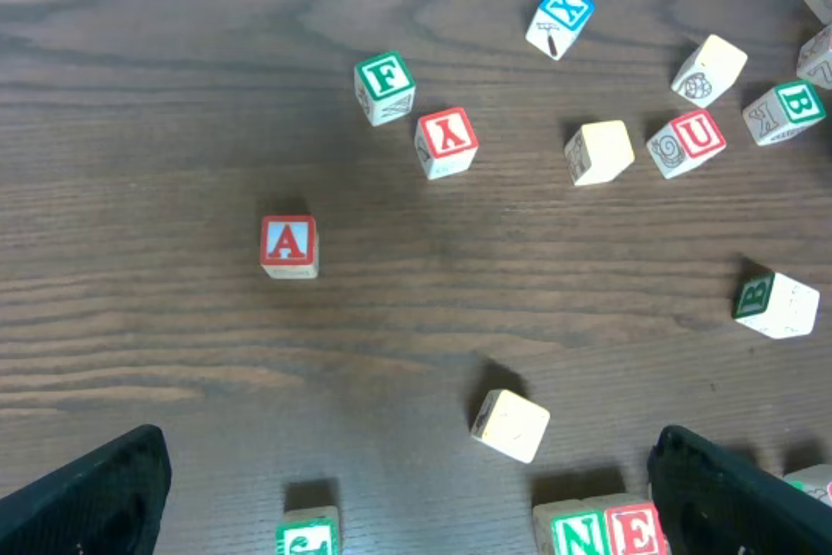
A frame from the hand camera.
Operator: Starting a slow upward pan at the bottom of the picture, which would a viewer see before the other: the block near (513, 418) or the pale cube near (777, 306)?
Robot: the block
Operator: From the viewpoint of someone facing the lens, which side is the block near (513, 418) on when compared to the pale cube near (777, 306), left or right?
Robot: right
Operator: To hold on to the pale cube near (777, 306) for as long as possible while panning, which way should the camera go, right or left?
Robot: right
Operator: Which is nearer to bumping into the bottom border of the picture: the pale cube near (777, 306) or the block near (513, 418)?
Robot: the block
